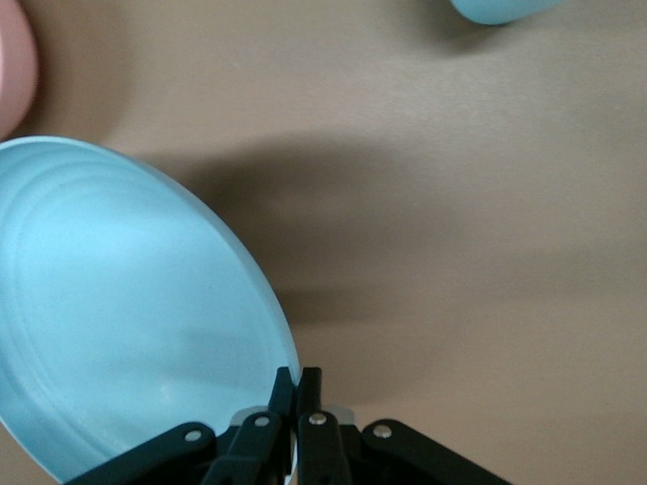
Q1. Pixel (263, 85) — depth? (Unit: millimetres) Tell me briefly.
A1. Looking through the camera, pixel (263, 85) is about 243 mm away.

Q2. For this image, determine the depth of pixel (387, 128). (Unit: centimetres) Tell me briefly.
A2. From the lens, pixel (387, 128) is about 24.5 cm away.

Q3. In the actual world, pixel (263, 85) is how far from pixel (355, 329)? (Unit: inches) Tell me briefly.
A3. Straight-line distance, pixel (263, 85) to pixel (355, 329): 6.9 in.

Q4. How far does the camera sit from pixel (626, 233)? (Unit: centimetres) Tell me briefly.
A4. Pixel (626, 233) appears at a camera distance of 25.2 cm.

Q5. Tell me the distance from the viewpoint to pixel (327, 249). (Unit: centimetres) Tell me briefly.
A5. Pixel (327, 249) sits 26.8 cm from the camera.

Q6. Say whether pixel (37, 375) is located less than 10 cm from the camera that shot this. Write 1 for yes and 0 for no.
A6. 0

